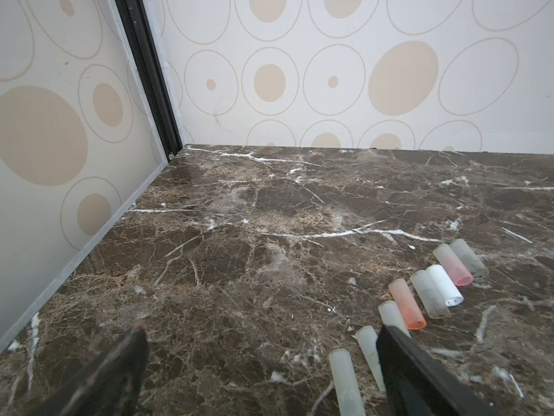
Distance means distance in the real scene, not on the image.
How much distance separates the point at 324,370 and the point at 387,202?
0.216 metres

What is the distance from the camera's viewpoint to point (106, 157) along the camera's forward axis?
0.347m

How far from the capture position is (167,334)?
19.1 centimetres

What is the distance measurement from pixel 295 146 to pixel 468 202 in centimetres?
28.9

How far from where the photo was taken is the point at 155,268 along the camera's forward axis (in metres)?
0.240

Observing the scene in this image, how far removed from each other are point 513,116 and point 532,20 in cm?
13.0

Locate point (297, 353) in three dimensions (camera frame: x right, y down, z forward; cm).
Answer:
(1.5, 10.5, 18.1)

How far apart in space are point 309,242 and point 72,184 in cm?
32.0

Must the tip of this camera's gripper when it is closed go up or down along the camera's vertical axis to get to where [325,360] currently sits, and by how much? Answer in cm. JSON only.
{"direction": "down", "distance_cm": 5.7}

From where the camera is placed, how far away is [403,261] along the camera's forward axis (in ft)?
0.807

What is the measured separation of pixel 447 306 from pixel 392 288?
0.046 metres

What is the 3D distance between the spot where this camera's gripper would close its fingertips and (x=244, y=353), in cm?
10.5

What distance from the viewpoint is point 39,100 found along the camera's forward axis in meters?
0.252

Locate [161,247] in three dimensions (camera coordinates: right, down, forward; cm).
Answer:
(-13.5, 4.2, 26.3)

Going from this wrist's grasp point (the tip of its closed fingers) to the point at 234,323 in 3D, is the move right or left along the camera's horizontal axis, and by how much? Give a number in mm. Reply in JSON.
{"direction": "left", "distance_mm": 31}

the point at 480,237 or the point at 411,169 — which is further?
the point at 411,169

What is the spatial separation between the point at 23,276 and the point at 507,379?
45.3 centimetres

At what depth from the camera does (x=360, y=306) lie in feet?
0.689

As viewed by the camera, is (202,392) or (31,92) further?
(31,92)

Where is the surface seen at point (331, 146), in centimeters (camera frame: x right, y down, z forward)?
(10.8, -11.4, 47.4)

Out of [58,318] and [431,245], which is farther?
[431,245]

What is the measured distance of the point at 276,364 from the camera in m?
0.176

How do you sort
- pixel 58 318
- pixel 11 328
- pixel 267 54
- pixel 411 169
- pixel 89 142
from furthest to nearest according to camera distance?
1. pixel 267 54
2. pixel 411 169
3. pixel 89 142
4. pixel 11 328
5. pixel 58 318

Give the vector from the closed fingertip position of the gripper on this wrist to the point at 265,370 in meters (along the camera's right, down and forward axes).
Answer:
(-0.003, 0.063, 0.078)

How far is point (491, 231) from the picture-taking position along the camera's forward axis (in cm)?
27.6

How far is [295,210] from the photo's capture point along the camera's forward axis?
30.6 centimetres

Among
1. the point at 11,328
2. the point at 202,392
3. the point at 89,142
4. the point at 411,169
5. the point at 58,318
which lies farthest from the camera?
the point at 411,169
